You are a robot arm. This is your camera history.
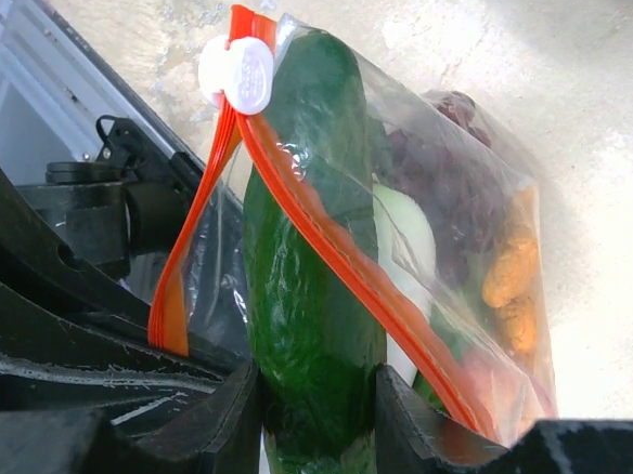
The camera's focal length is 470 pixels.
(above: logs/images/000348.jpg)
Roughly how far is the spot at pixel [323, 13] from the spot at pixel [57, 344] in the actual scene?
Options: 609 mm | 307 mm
307 mm
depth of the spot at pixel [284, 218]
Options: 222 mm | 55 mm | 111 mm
111 mm
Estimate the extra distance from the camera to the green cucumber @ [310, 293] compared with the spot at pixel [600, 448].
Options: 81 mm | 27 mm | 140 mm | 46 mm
81 mm
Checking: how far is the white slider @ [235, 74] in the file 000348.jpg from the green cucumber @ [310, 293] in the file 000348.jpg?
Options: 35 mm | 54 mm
54 mm
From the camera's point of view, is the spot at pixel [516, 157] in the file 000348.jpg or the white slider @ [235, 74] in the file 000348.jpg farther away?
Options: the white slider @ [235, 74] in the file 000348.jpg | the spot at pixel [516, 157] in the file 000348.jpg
the spot at pixel [516, 157] in the file 000348.jpg
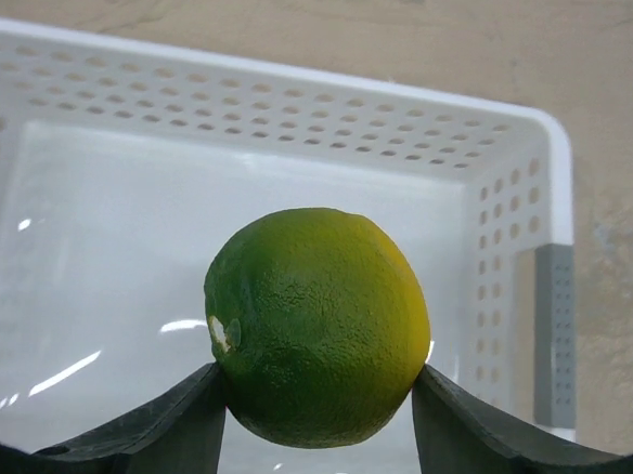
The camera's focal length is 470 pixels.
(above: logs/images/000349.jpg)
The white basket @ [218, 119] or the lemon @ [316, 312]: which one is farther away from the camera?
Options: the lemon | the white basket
the white basket
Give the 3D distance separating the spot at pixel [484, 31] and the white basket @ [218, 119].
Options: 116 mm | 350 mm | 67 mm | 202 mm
202 mm
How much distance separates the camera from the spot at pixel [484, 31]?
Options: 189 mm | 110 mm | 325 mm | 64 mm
325 mm
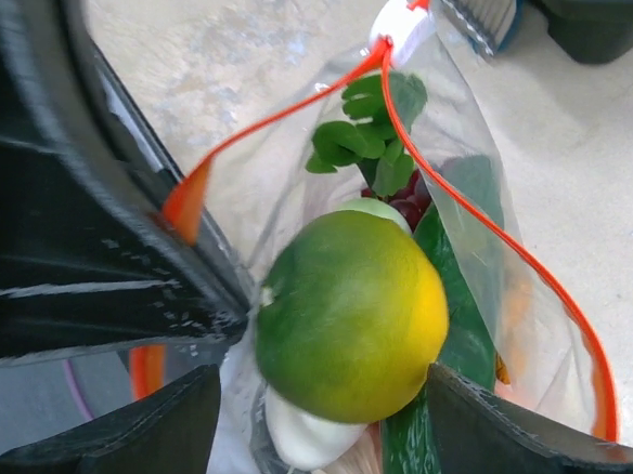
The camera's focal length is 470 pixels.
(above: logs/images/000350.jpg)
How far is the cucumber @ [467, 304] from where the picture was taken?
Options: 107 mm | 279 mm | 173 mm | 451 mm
173 mm
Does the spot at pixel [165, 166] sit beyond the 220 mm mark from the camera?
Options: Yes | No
Yes
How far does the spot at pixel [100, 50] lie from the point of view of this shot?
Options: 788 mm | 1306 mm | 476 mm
476 mm
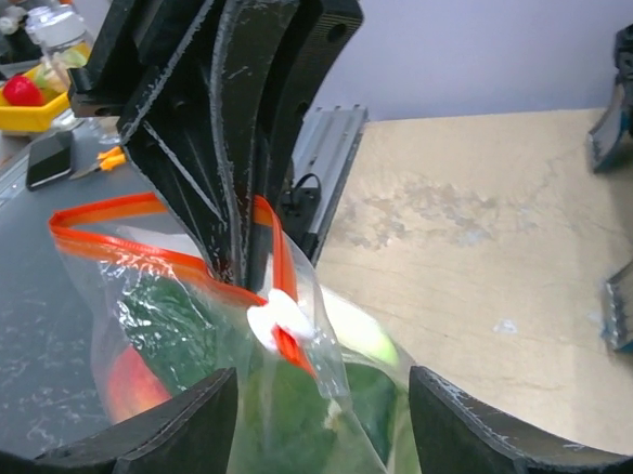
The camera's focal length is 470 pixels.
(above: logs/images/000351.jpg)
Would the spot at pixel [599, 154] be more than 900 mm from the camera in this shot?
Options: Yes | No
No
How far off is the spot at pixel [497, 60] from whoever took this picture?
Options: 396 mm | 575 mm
575 mm
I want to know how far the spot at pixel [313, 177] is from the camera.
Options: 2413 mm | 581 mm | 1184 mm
581 mm
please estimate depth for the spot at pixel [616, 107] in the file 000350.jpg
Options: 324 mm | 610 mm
324 mm
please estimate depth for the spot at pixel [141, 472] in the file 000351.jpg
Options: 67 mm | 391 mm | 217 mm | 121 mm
67 mm
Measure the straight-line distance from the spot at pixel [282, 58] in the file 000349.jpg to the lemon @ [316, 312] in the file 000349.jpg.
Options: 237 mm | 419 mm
237 mm
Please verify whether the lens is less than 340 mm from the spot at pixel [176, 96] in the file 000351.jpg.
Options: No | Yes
Yes
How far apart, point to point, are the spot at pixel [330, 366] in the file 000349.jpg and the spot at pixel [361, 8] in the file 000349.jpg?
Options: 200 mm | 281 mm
281 mm
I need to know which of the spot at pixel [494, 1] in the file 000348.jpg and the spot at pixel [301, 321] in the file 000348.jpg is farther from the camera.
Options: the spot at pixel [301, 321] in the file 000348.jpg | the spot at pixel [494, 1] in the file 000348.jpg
the spot at pixel [494, 1] in the file 000348.jpg
